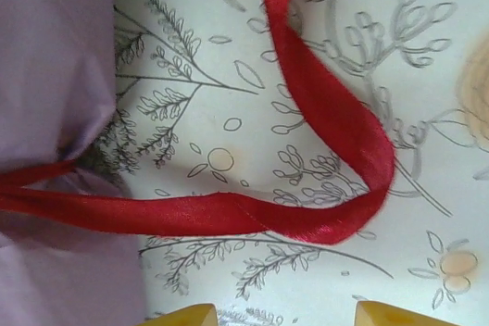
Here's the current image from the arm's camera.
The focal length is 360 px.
Operator: If the goal is to get the red ribbon seen at (332, 110) farther from the photo's vertical midline, should I tap its left or right side?
Robot: left
Operator: Gust hitting the red ribbon seen at (332, 110) on its outward-facing side: would it move left or right in the photo?
Robot: left
Operator: If a printed copy of the photo were rotated by 180 degrees once, where would the lilac paper seen at (62, 284) be, right or left?
Robot: right
Operator: In a horizontally flipped, selfie-style version of this photo, is the lilac paper seen at (62, 284) on the right or left?
Robot: right
